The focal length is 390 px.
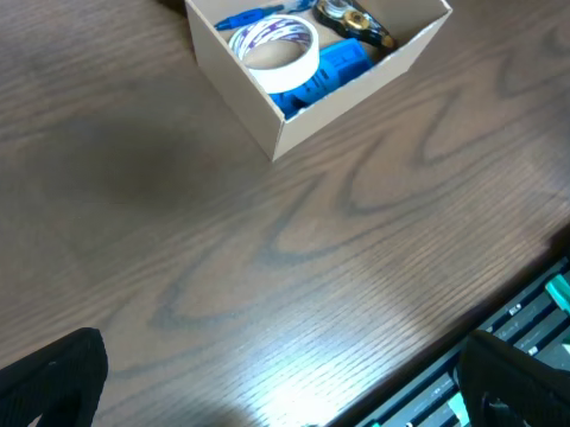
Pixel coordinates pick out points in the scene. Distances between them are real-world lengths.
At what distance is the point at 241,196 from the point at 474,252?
24.7 cm

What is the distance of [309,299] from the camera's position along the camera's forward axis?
372 mm

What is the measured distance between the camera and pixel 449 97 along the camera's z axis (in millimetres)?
435

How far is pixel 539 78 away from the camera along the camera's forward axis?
1.488 feet

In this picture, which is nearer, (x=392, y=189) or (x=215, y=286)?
(x=215, y=286)

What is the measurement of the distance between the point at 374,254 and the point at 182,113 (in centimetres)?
24.3

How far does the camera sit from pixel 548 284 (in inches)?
14.81

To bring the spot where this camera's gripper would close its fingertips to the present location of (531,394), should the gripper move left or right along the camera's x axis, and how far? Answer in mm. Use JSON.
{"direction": "right", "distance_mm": 47}

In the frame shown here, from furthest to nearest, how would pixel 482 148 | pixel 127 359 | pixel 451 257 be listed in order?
1. pixel 482 148
2. pixel 451 257
3. pixel 127 359

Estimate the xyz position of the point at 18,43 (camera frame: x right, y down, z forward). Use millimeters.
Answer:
(-276, -176, 391)

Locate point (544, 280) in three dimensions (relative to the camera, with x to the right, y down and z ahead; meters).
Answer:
(0.257, 0.066, 0.381)

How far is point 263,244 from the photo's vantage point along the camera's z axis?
0.38m

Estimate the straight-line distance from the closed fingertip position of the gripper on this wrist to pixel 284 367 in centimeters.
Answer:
28.3

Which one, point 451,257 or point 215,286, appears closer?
point 215,286

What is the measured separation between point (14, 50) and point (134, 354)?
330 mm

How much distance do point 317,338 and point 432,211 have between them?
0.580 ft

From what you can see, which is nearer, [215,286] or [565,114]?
[215,286]

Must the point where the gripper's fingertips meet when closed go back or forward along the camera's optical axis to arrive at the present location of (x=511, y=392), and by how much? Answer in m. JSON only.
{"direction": "back", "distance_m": 0.020}

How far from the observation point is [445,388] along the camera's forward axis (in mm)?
351

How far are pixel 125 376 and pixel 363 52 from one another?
395 millimetres

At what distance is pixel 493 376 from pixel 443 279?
33.2cm

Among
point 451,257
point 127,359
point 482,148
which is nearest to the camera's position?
point 127,359

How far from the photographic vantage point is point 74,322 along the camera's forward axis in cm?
34.3

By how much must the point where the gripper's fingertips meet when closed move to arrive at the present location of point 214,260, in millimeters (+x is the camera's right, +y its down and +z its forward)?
(-66, 11, 274)

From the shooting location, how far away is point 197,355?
13.77 inches

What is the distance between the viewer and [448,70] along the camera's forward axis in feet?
1.45

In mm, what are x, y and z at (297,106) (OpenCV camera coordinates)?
(12, -107, 384)
